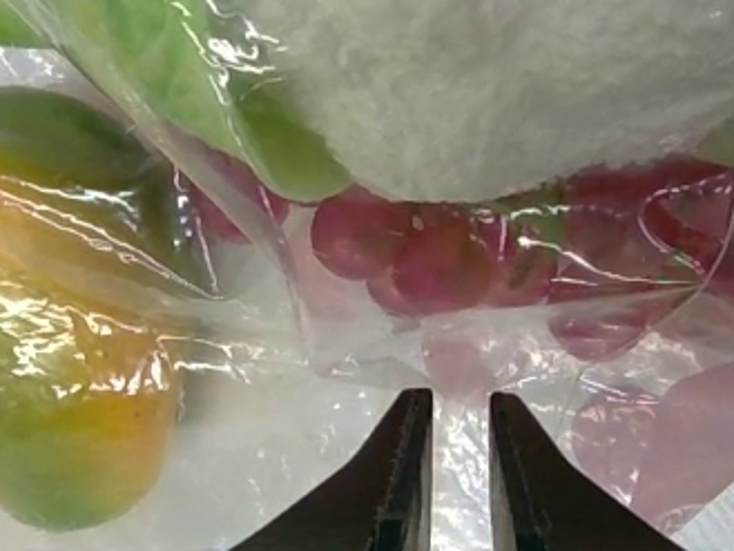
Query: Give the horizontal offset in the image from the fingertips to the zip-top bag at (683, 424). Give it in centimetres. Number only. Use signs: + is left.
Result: -4.6
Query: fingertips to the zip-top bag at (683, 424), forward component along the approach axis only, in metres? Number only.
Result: 0.015
